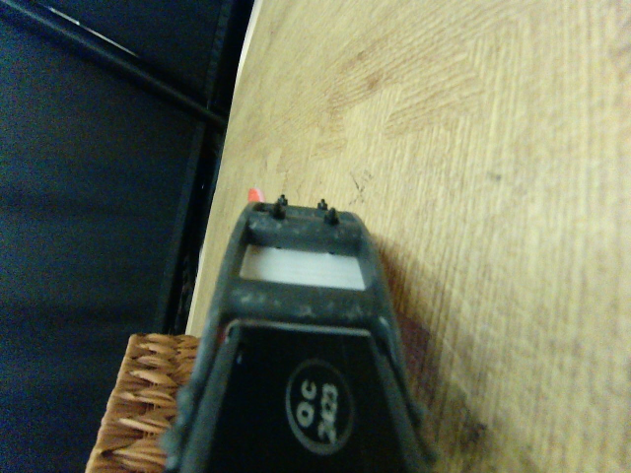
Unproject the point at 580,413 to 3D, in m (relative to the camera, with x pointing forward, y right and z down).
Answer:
(0.039, 0.042, 0.029)

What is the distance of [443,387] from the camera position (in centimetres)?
5.9

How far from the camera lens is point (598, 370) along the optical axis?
0.038 metres

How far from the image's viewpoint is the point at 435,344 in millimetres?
63

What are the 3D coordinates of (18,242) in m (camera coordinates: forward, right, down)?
(0.499, -0.482, 0.052)

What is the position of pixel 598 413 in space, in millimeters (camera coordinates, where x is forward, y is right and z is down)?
(37, 44, 28)

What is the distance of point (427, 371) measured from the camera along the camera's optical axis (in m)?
0.064

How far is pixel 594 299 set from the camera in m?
0.041

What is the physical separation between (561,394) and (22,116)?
721 mm

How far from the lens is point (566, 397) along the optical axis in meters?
0.041

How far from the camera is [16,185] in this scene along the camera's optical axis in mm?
498

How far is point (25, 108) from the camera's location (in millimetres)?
501

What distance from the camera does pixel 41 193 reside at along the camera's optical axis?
1.694ft
